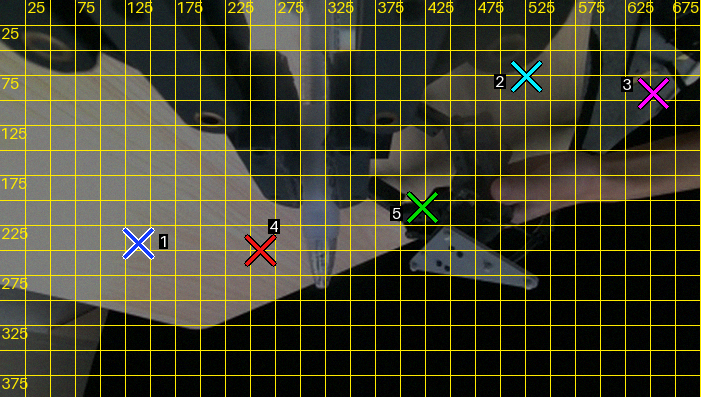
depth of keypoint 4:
435 mm.
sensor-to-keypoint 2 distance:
309 mm.
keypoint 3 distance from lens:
1401 mm.
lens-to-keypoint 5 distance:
342 mm.
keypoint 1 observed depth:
371 mm.
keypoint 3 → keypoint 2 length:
1538 mm.
